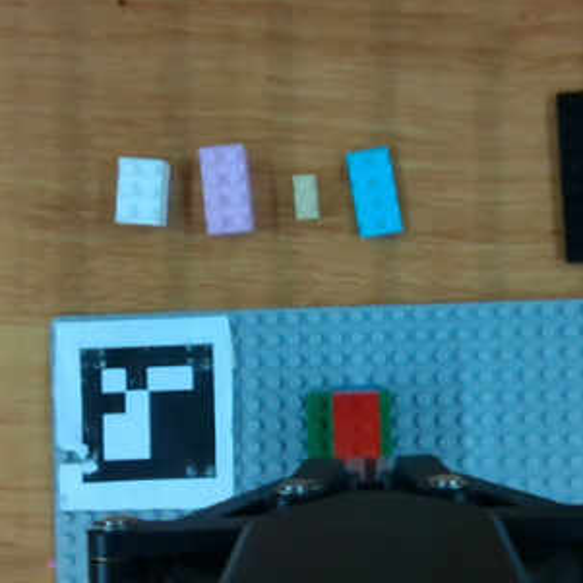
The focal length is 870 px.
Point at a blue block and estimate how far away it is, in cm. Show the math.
Location: (372, 175)
Edge pixels: (366, 149), (382, 235)
Size in the image = √((382 − 366)² + (235 − 149)²) = 87 px
Actual size ≈ 3.3 cm
Depth = focal length × actual size / size in the image = 870 × 3.3 / 87 = 33.0 cm
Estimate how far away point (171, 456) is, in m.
0.330
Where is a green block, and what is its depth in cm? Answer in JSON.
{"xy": [320, 440], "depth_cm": 32.7}
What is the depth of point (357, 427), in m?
0.308
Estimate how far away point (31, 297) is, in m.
0.336
